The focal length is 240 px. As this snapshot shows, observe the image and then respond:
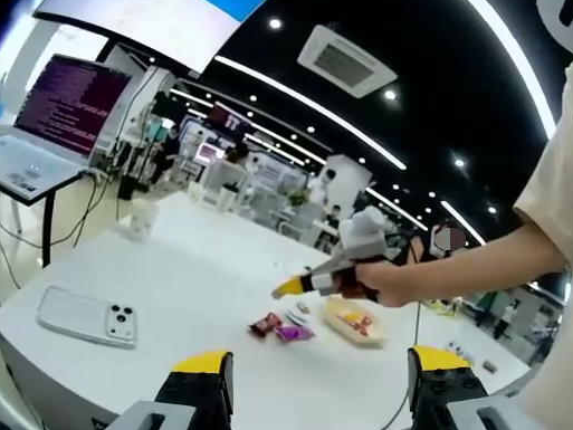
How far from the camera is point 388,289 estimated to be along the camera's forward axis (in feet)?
1.017

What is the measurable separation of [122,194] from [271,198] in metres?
2.213

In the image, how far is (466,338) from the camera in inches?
34.48

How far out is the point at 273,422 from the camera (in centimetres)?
20.0

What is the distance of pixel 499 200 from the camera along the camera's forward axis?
124.28 inches

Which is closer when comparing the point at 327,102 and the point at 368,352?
the point at 368,352

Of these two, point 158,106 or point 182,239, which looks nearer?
point 182,239

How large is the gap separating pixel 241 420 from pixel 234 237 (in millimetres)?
726

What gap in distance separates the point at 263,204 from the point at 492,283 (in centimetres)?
303.2

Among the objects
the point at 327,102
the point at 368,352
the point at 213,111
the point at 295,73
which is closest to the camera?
the point at 368,352

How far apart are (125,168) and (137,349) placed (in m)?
3.911

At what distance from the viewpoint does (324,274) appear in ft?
1.133

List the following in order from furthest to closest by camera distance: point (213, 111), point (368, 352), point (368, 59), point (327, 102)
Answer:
point (327, 102) → point (213, 111) → point (368, 59) → point (368, 352)

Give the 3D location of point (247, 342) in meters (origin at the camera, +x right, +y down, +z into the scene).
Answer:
(-0.069, 0.204, 0.343)

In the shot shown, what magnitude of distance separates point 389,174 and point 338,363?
17.619 feet

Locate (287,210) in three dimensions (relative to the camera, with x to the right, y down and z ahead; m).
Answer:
(0.014, -0.063, 3.309)

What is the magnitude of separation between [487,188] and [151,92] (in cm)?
776.9

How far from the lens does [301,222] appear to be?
3319mm

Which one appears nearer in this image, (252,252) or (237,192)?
(252,252)

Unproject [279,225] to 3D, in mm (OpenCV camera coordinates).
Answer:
(-88, 129, 3080)

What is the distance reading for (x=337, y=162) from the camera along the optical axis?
5467 mm

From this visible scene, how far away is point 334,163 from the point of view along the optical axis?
18.002 ft

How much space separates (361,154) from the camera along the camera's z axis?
545.9 centimetres
